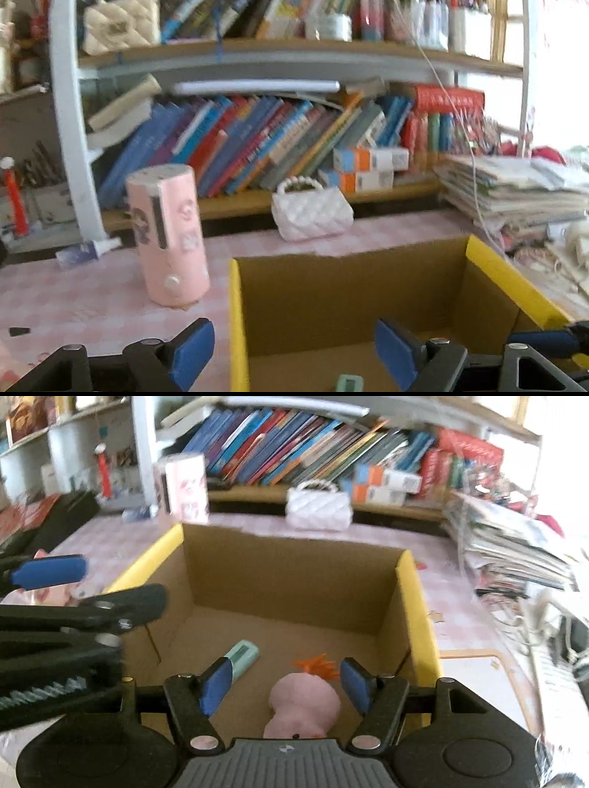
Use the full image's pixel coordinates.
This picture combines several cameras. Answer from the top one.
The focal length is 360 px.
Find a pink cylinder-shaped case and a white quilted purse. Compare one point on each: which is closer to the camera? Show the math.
Pink cylinder-shaped case: pixel (170, 238), depth ≈ 38.3 cm
White quilted purse: pixel (312, 212), depth ≈ 57.3 cm
Comparison: 38.3 < 57.3
Closer: pink cylinder-shaped case
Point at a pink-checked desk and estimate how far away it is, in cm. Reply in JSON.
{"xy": [69, 291], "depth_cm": 44.6}
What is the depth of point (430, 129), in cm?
77.1
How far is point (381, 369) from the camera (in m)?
0.328
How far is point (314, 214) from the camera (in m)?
0.572
